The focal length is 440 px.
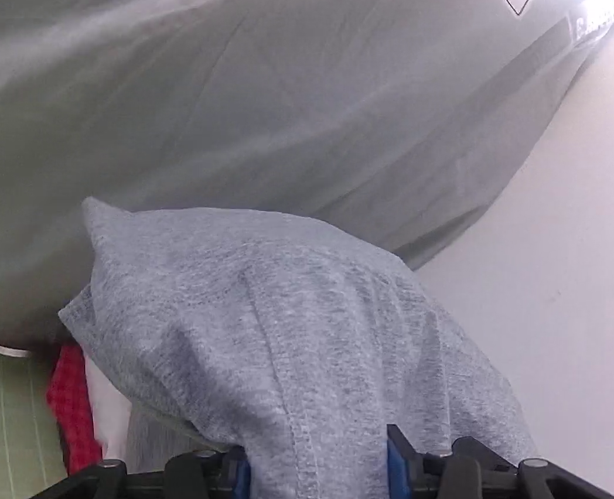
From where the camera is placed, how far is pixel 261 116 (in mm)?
313

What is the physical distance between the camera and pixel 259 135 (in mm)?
322

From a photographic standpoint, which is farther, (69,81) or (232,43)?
(232,43)

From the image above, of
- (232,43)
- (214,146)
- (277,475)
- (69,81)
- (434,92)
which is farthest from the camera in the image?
(434,92)

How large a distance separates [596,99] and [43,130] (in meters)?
0.54

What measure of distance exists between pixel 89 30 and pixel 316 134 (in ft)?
0.62

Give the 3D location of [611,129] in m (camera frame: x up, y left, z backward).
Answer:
(0.153, -0.335, -0.393)

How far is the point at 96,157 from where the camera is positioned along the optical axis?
274 mm

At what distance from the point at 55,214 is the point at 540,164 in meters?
0.47

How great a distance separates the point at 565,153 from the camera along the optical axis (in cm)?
42.1

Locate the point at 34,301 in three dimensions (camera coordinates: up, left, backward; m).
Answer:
(-0.036, 0.252, -0.345)

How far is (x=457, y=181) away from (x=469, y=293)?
12.1cm

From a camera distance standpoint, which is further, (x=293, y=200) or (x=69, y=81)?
(x=293, y=200)

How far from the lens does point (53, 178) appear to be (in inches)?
10.60

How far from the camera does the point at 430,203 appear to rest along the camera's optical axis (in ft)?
1.44

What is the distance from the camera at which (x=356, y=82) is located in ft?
1.08

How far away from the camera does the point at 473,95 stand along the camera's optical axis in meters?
0.38
